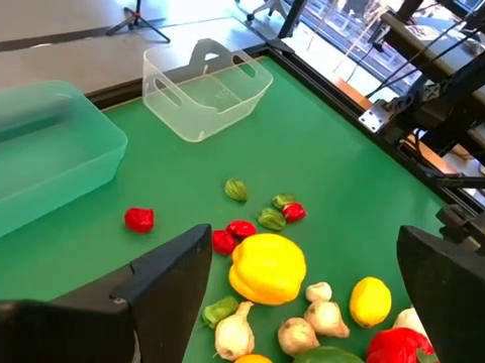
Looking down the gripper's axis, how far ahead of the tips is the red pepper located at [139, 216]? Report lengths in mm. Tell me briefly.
244mm or so.

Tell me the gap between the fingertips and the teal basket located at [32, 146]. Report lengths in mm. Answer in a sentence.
The teal basket located at [32, 146] is 409mm away.

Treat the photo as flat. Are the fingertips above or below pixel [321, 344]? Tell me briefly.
The fingertips appear above pixel [321, 344] in the photo.

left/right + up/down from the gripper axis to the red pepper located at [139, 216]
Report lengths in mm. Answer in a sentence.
The alignment correction needed for the red pepper located at [139, 216] in the gripper's frame is 156mm to the left and 107mm down.

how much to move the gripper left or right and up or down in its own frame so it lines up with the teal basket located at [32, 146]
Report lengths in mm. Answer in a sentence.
To center the teal basket located at [32, 146] on the tool axis, the gripper moves 292mm to the left and 35mm down.

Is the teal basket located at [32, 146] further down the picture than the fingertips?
No.

